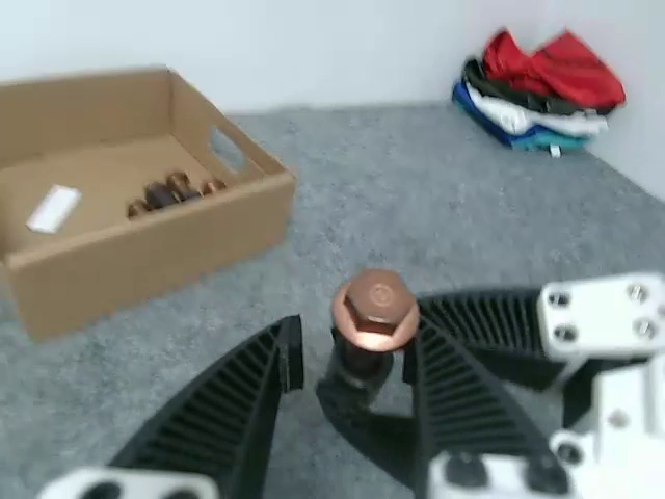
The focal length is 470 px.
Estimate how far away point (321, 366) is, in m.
0.312
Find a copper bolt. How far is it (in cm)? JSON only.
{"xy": [375, 307], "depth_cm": 11.2}
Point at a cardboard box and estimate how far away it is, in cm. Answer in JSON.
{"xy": [107, 134], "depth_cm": 42.5}
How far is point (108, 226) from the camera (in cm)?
35.9
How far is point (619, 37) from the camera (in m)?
0.619
